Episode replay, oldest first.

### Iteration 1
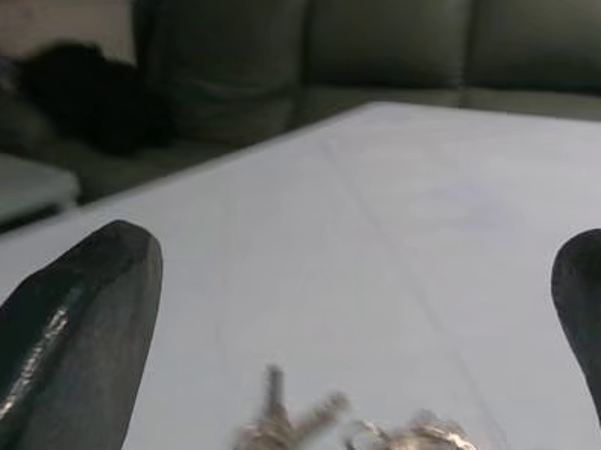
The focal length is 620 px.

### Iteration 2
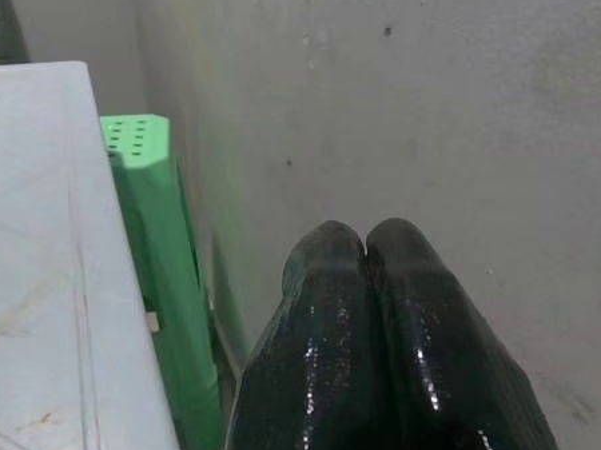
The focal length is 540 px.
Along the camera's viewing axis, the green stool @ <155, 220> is 83 cm out.
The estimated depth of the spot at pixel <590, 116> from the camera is 26 cm.
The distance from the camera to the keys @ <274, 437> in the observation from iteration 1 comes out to 24 cm.
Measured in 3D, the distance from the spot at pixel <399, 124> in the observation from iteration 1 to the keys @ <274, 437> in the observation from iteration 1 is 65 cm.
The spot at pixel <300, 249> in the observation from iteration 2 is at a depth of 9 cm.
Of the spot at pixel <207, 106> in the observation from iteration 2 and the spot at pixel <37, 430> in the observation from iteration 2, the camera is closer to the spot at pixel <37, 430> in the observation from iteration 2.
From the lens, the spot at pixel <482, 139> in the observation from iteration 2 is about 34 cm away.
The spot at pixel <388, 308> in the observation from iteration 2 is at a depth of 7 cm.
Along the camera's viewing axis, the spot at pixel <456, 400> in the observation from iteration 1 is 26 cm out.
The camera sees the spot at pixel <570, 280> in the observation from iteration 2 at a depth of 30 cm.
